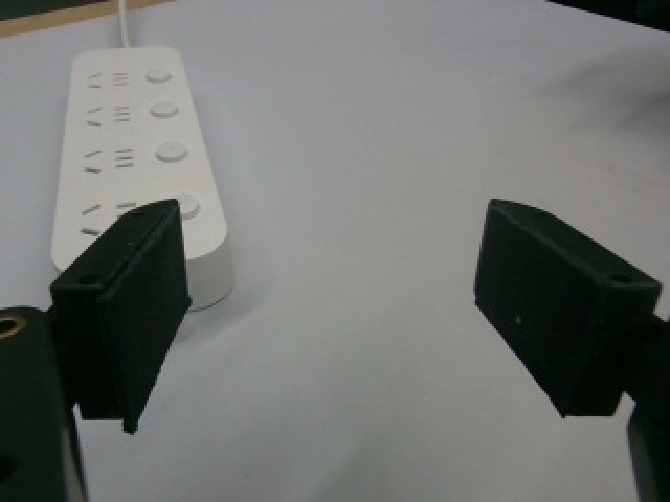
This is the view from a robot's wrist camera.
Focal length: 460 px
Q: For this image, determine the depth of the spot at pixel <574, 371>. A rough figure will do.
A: 0.08 metres.
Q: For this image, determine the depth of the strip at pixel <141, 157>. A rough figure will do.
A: 0.21 metres.
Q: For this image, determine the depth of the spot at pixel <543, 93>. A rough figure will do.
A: 0.38 metres.
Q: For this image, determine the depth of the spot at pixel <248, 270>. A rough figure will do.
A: 0.21 metres.
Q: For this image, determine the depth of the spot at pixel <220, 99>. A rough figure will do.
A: 0.32 metres.
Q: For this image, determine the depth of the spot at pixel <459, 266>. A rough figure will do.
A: 0.23 metres.
